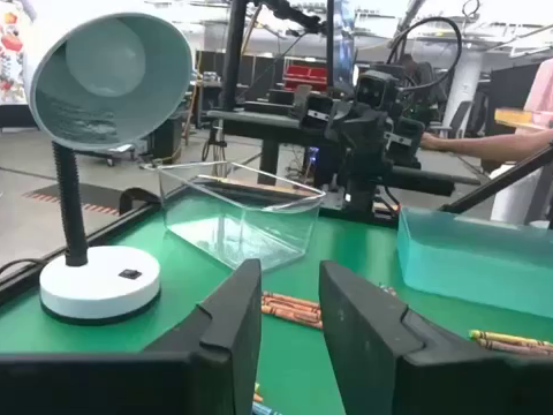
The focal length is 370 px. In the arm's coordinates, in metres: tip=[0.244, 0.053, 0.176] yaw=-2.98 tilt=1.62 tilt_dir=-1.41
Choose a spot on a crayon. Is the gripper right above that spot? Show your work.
Crayon: at (516, 340)
Going straight down, the gripper lands: below the image
Error right in the image ≈ 0.287 m
Error up in the image ≈ 0.240 m
Image right, in the arm's axes = (cos(yaw), sin(yaw)) = (cos(-2.98), sin(-2.98)) = (-0.987, -0.161)
Image up, in the arm's axes = (-sin(yaw), cos(yaw)) = (0.161, -0.987)
Move = error right × image right + error up × image up = 0.287 × (-0.987, -0.161) + 0.240 × (0.161, -0.987) = (-0.245, -0.283) m
New position = tip + move = (0.244, 0.053) + (-0.245, -0.283) = (-0.001, -0.230) m
Length of the move = √((-0.245)² + (-0.283)²) = 0.374 m
Lined up (within 0.02 m)? 0.374 ≥ 0.02, so no
